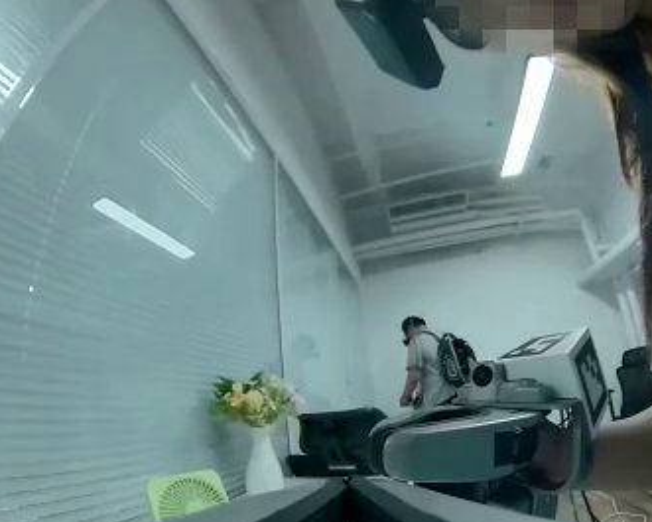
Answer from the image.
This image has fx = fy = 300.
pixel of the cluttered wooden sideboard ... Not in the image.
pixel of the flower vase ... (259, 420)
